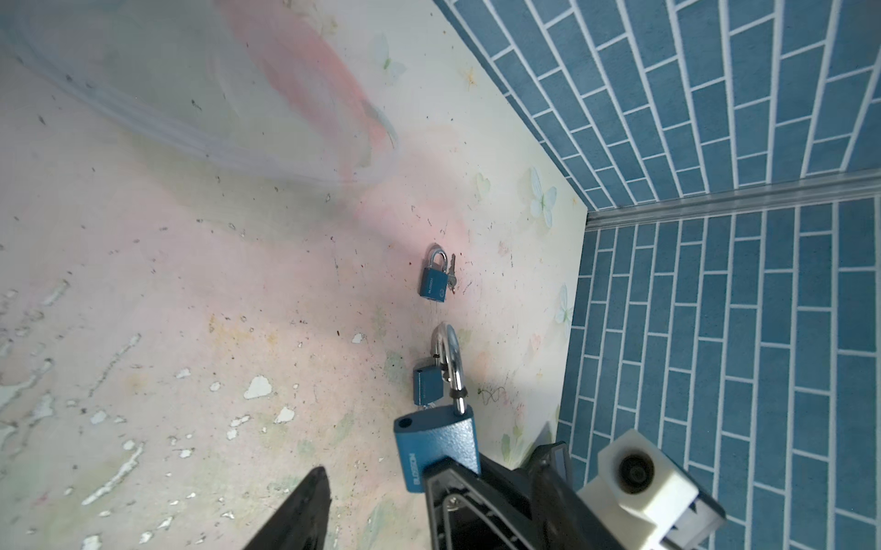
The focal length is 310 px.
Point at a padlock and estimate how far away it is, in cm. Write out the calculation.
Location: (432, 289)
Opposite edges: (431, 300), (440, 248)
Size in the image = √((440 − 431)² + (300 − 248)²) = 53 px
Physical size ≈ 7.0 cm
Distance from the camera = focal length × physical size ÷ size in the image = 310 × 7.0 ÷ 53 = 40.9 cm
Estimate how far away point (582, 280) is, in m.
0.789
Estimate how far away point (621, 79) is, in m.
0.437
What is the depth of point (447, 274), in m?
0.402
